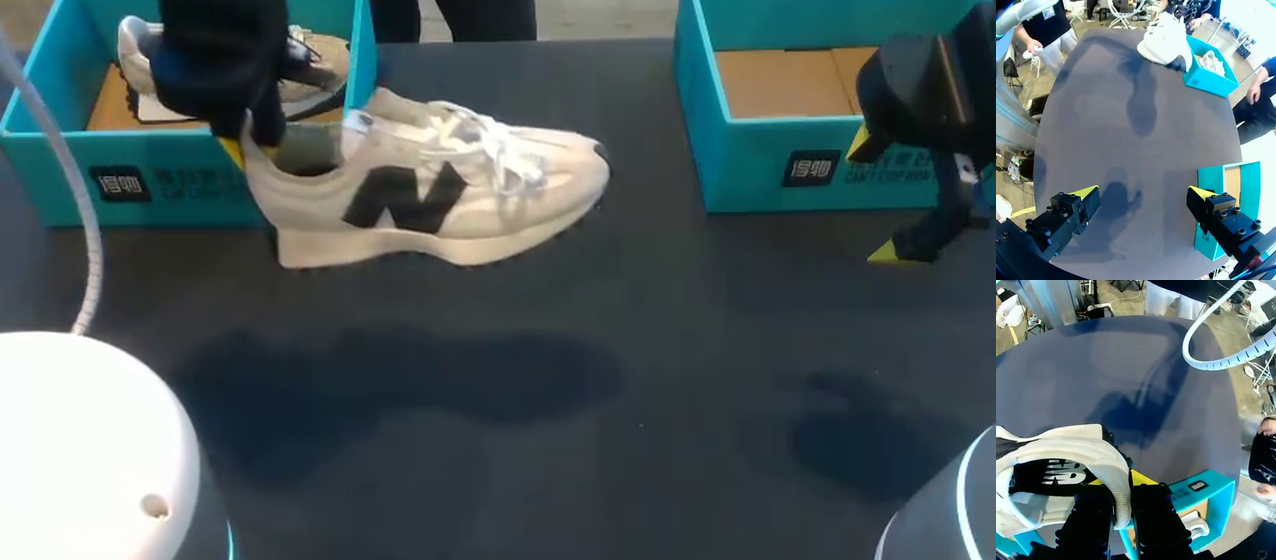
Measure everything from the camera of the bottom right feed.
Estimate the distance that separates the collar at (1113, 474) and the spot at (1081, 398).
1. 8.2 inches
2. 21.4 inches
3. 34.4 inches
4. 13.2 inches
4. 13.2 inches

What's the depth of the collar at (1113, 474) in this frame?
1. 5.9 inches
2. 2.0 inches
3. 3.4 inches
3. 3.4 inches

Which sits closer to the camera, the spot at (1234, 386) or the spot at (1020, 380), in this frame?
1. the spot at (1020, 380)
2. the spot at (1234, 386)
1. the spot at (1020, 380)

